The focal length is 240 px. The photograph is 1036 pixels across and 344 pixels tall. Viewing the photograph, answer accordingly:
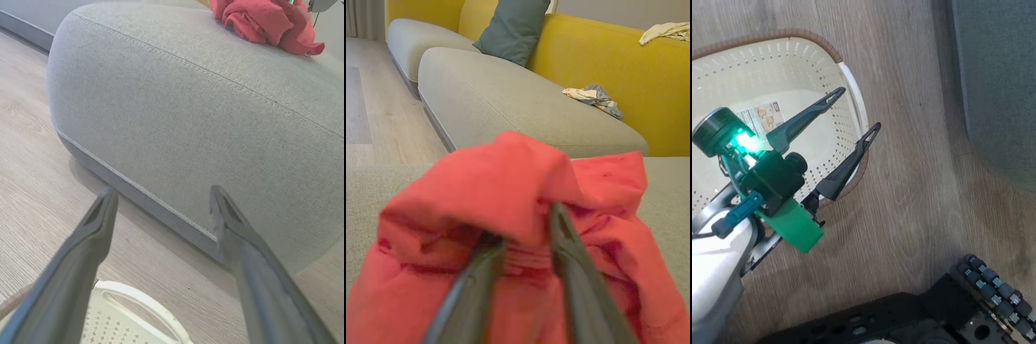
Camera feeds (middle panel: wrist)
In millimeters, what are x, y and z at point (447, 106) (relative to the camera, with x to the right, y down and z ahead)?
(-269, -253, 931)

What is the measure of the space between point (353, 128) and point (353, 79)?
2.279 ft

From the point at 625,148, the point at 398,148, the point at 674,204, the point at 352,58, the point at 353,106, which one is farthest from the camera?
the point at 352,58

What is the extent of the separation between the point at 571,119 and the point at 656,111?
0.364 meters

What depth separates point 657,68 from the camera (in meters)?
0.812

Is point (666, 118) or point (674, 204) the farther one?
point (666, 118)

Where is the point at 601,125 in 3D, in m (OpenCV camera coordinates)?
(0.255, -0.142, 0.722)

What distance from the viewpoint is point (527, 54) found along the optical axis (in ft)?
4.431

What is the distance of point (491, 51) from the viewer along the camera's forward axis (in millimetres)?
1427

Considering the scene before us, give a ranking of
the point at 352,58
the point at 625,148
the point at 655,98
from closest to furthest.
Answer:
the point at 625,148 < the point at 655,98 < the point at 352,58

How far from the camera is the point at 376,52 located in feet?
7.329

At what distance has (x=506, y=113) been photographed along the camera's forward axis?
645mm

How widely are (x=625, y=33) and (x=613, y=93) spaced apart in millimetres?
245

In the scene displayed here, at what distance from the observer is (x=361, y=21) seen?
8.383 feet

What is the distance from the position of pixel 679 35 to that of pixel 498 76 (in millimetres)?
689

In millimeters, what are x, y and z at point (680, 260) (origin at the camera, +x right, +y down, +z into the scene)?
(186, 102, 263)

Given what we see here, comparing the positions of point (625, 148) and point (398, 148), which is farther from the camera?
point (398, 148)

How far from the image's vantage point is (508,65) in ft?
3.885

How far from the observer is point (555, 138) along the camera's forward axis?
58.0cm

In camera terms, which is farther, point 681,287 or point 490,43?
point 490,43

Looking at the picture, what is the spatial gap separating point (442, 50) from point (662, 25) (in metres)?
0.975

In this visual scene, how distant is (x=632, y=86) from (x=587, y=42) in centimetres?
32.8

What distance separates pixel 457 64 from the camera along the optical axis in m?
0.990
